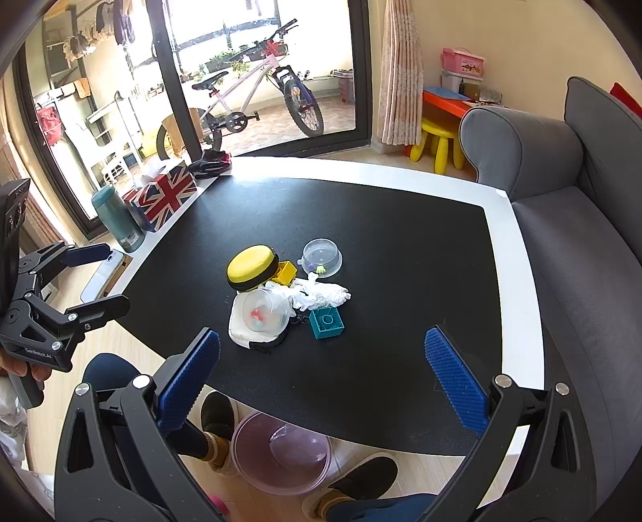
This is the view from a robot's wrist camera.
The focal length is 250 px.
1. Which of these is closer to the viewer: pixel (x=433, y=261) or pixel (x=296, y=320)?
pixel (x=296, y=320)
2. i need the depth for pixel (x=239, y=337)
28.5 cm
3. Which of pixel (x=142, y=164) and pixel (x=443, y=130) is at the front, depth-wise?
pixel (x=443, y=130)
